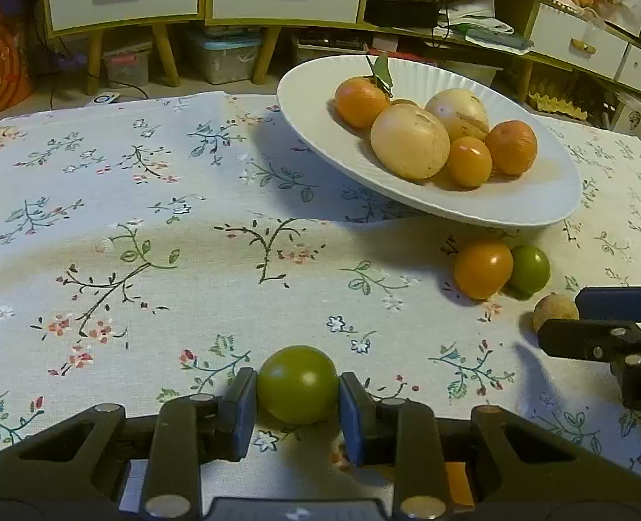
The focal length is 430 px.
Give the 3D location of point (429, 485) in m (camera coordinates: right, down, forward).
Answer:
(0.019, 0.038, 0.065)

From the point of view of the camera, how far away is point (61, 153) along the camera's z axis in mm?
252

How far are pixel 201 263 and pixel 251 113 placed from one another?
0.507 feet

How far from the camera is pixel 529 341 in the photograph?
204mm

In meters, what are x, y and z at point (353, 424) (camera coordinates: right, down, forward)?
(0.009, 0.044, 0.110)

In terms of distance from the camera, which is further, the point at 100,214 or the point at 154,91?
the point at 154,91

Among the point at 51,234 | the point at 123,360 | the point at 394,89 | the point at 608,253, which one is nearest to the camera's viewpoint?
the point at 123,360

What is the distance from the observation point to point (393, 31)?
40.10 inches

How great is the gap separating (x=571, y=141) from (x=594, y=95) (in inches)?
52.19

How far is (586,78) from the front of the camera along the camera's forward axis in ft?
4.365

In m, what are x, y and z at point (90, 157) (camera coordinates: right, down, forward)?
(-0.151, -0.070, 0.253)

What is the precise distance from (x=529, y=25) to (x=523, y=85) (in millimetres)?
254

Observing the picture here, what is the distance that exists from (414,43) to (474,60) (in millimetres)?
205

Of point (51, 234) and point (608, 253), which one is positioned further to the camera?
point (608, 253)

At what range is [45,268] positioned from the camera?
0.179m

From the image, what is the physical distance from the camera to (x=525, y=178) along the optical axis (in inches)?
10.76

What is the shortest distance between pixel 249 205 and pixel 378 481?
0.156 meters

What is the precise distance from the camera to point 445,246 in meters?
0.242

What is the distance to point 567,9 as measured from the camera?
1.010 m

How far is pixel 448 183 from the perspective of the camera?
27.6 centimetres

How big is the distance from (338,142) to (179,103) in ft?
0.409

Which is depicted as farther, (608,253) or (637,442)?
(608,253)

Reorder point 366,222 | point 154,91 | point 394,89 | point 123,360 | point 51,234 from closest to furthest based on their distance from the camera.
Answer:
point 123,360, point 51,234, point 366,222, point 394,89, point 154,91
